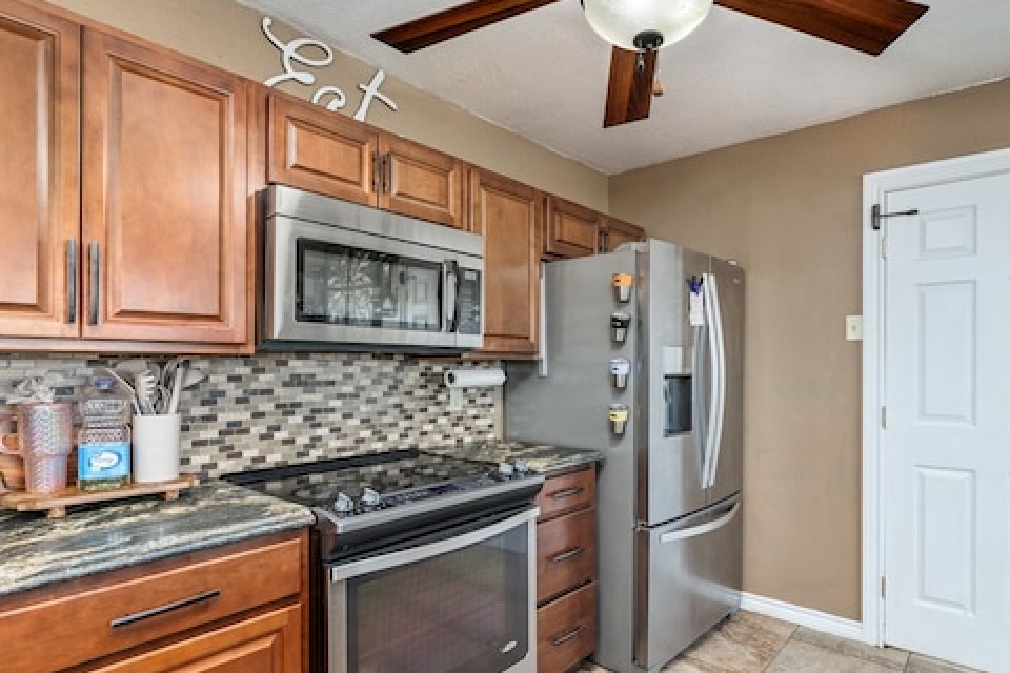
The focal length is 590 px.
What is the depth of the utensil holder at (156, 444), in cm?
161.9
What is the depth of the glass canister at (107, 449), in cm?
154.7
